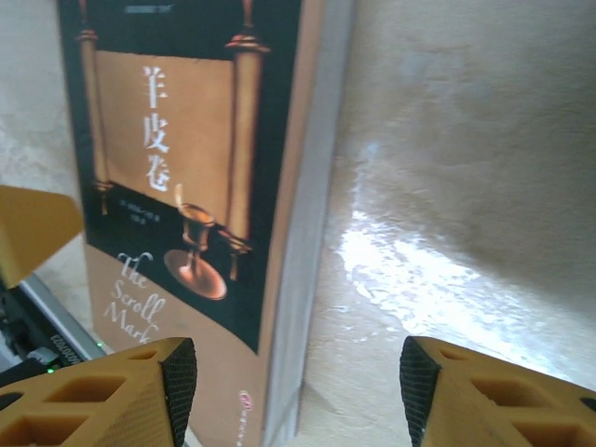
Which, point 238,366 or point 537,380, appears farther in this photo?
point 238,366

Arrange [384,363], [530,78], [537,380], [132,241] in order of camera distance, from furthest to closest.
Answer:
1. [132,241]
2. [384,363]
3. [530,78]
4. [537,380]

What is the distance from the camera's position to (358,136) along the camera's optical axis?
122mm

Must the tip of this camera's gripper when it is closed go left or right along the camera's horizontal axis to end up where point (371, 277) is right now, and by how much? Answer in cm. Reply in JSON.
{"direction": "right", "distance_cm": 2.7}

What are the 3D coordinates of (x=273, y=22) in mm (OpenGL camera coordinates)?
(-7, 58, -107)

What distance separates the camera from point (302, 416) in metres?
0.171

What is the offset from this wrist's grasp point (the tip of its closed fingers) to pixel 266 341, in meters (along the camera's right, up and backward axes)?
(-0.011, -0.011, -0.042)

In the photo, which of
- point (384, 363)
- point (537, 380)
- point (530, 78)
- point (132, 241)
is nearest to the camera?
point (537, 380)

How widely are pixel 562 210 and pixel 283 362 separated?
10.8cm

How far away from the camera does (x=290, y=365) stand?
15.1 centimetres

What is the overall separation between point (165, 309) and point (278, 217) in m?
0.090

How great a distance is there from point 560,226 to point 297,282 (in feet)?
0.271

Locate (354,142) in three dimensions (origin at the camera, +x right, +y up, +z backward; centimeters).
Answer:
(2.0, 2.7, -12.3)

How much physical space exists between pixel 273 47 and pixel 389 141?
1.80 inches

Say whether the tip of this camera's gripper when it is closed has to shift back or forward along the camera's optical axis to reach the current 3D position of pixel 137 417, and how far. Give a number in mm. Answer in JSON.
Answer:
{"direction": "back", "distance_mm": 30}

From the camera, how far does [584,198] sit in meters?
0.094

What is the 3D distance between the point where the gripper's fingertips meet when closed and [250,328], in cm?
5.0

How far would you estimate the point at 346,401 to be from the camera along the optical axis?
154 millimetres

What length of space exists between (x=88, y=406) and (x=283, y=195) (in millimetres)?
77

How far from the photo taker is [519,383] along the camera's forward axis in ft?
0.227

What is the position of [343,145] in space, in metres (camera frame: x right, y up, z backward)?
(0.016, 0.026, -0.125)

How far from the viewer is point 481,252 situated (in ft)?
0.363

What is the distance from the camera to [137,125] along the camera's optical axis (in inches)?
6.08

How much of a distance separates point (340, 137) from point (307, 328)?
3.15 inches

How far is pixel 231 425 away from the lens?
157 millimetres

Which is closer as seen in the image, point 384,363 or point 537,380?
point 537,380

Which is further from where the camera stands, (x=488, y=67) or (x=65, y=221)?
(x=65, y=221)
